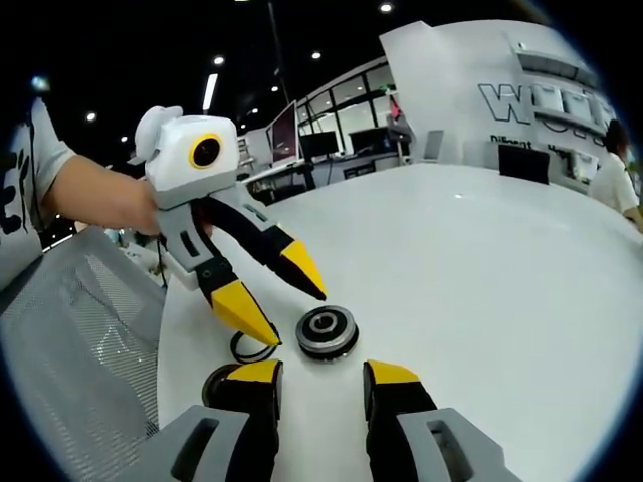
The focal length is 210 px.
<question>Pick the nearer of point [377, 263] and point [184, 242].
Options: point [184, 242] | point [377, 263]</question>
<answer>point [184, 242]</answer>
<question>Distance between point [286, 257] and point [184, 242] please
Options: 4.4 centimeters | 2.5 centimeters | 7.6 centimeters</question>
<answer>7.6 centimeters</answer>
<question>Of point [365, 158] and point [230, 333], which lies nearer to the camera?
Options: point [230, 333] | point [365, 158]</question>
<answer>point [230, 333]</answer>
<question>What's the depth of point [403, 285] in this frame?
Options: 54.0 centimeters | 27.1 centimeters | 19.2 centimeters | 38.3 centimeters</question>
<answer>19.2 centimeters</answer>
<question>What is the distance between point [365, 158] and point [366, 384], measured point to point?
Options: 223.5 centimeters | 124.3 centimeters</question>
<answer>223.5 centimeters</answer>
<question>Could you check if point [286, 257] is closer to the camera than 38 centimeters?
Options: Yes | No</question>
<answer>Yes</answer>
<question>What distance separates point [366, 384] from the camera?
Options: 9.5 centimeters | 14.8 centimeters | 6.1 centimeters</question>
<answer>9.5 centimeters</answer>
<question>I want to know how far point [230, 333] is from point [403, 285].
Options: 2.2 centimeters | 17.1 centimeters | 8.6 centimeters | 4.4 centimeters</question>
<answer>17.1 centimeters</answer>
